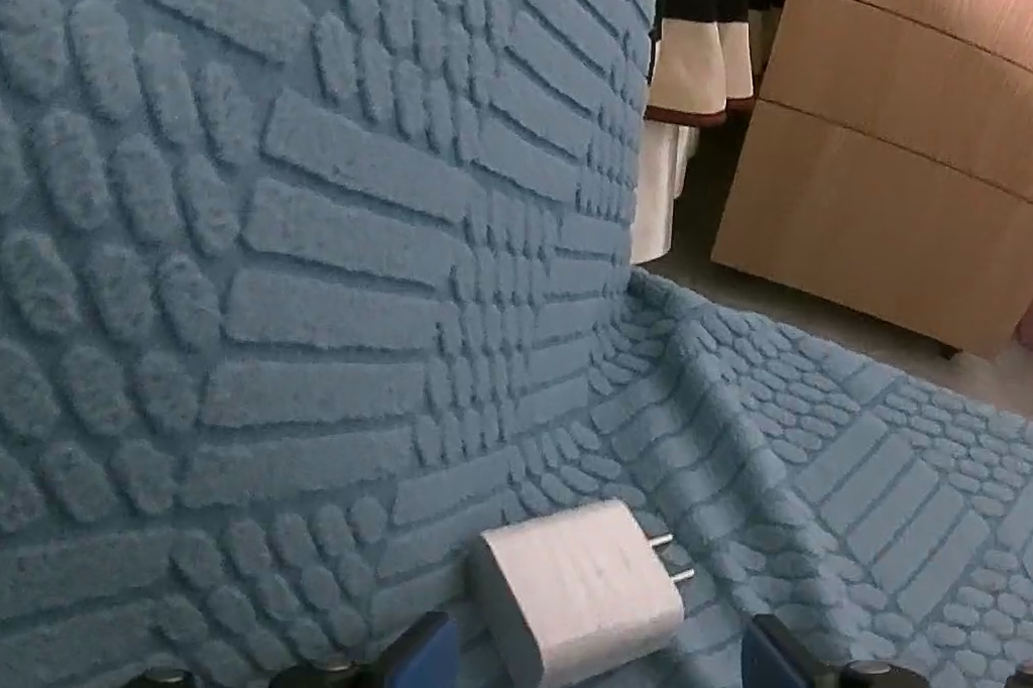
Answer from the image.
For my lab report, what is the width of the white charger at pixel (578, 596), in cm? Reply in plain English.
Width-wise, the white charger at pixel (578, 596) comes in at 4.8 centimeters.
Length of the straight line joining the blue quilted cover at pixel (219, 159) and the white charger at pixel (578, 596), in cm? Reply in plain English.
Going straight from the blue quilted cover at pixel (219, 159) to the white charger at pixel (578, 596) covers 13.4 centimeters.
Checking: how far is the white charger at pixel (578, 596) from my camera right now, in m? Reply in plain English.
The camera is separated from the white charger at pixel (578, 596) by 0.184 meters.
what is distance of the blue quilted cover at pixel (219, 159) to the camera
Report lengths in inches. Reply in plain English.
Relative to the camera, the blue quilted cover at pixel (219, 159) sits at a depth of 3.1 inches.
